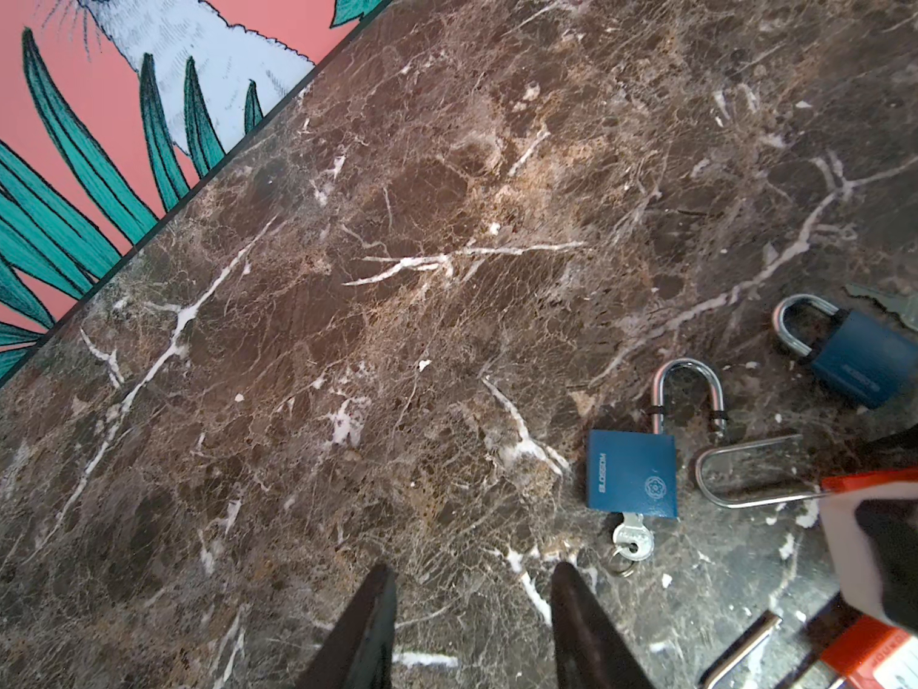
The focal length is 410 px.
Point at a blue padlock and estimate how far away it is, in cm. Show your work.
Pixel: (866, 359)
Edges: (821, 380), (860, 313)
Size in the image = √((860 - 821)² + (380 - 313)²) = 78 px
Real size ≈ 3.9 cm
Distance = focal length · real size / size in the image = 410 · 3.9 / 78 = 20.5 cm
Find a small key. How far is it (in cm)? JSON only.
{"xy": [915, 307], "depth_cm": 21.8}
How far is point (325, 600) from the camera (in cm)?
24.2
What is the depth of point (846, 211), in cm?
24.0
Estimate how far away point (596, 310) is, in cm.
25.5
